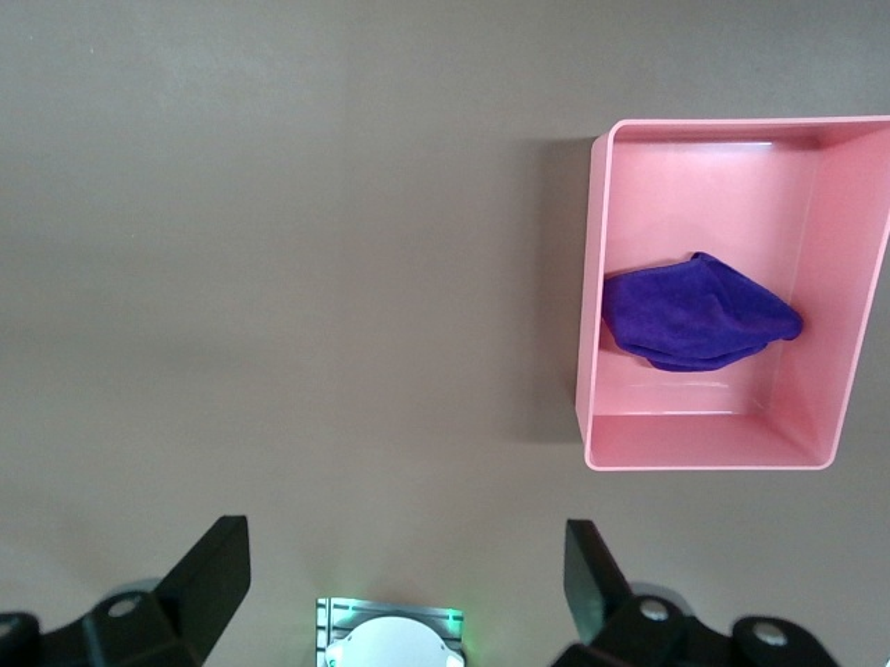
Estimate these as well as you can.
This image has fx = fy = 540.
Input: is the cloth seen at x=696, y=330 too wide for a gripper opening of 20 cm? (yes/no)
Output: No.
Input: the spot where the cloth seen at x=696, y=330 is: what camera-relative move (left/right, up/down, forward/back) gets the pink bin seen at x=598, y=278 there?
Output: Right: 11.7 cm, down: 4.5 cm, forward: 6.4 cm.
